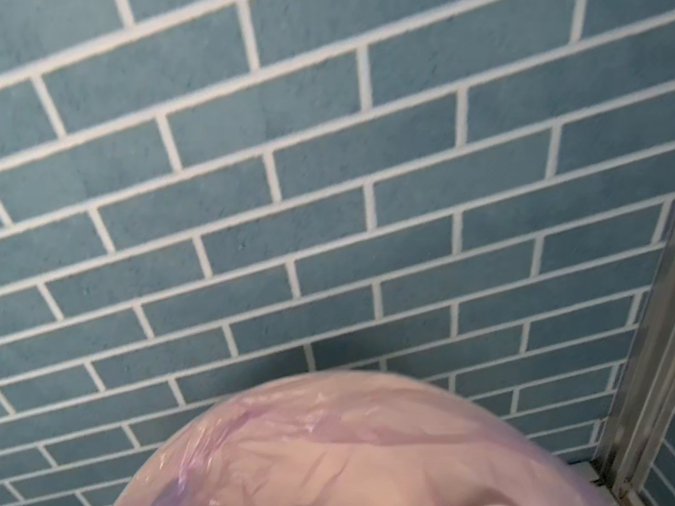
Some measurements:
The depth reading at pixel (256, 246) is 37 centimetres.
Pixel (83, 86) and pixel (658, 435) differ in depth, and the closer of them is pixel (83, 86).
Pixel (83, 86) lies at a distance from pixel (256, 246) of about 16 centimetres.
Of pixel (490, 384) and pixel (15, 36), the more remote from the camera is pixel (490, 384).
